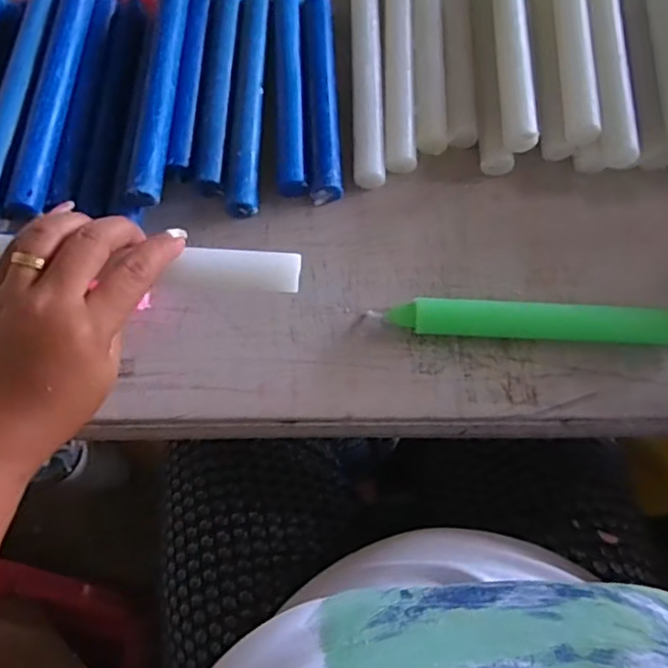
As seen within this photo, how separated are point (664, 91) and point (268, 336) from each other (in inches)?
12.84

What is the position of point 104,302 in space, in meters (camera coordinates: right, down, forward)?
(-0.108, -0.015, 0.285)

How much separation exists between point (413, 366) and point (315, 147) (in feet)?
0.552

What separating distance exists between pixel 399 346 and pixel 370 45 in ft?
0.766

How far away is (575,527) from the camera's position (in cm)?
46.3

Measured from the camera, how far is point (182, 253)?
0.329 m

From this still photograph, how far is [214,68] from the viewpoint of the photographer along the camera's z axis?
44.8 centimetres

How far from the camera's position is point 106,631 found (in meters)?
0.767

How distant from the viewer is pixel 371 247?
41.2 centimetres

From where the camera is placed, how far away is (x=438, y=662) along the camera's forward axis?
22.5 cm

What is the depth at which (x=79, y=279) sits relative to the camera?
28.4 centimetres

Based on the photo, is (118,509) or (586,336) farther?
(118,509)

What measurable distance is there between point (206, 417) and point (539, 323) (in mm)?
220

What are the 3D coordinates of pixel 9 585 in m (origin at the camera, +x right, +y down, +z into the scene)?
(-0.427, 0.331, 0.800)

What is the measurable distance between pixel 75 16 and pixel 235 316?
0.263 meters

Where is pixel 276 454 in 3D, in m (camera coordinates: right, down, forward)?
(-0.055, 0.114, 0.573)

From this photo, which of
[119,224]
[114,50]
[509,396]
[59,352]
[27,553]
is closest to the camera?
[59,352]

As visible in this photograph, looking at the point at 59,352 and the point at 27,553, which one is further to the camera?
the point at 27,553

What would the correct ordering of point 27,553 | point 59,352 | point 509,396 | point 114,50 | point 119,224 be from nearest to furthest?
1. point 59,352
2. point 119,224
3. point 509,396
4. point 114,50
5. point 27,553

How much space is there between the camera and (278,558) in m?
0.500

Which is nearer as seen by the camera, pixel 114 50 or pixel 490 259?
pixel 490 259

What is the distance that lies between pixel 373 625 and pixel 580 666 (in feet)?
0.258

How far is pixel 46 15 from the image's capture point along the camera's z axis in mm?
444
